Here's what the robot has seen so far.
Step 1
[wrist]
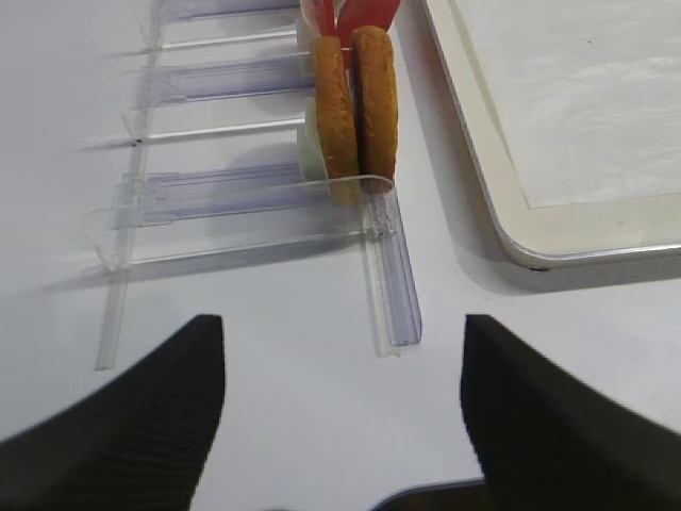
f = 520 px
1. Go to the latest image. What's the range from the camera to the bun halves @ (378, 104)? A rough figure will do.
0.27 metres.
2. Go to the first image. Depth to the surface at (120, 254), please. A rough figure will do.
0.33 metres.
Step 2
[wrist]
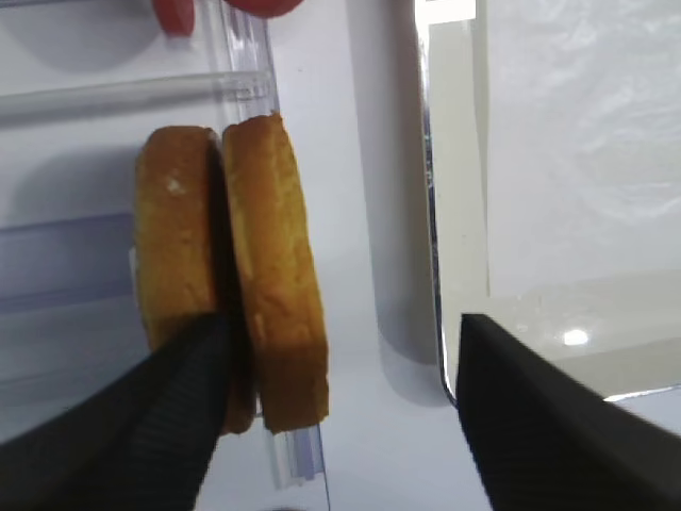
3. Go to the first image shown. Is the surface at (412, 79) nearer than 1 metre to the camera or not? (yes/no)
Yes.
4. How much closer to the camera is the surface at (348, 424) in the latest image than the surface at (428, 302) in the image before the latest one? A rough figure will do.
0.05 metres.
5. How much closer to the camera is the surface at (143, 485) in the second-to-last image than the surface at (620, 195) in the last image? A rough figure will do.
0.17 metres.
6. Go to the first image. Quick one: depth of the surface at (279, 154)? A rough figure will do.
0.38 metres.
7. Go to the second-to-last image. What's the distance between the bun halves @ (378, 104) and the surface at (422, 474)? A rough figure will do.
0.18 metres.
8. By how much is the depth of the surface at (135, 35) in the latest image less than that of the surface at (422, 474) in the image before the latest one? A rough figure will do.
0.06 metres.
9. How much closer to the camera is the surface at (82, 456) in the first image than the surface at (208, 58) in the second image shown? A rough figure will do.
0.14 metres.
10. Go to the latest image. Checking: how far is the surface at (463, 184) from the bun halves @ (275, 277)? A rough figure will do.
0.13 metres.
